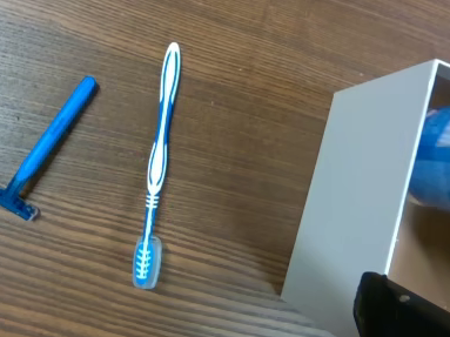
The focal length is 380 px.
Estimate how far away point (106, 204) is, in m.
0.290
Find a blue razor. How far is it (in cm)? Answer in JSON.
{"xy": [5, 196], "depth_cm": 26.4}
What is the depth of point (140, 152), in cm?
29.6
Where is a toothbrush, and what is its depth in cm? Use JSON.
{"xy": [148, 249], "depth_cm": 27.4}
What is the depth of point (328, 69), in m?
0.331
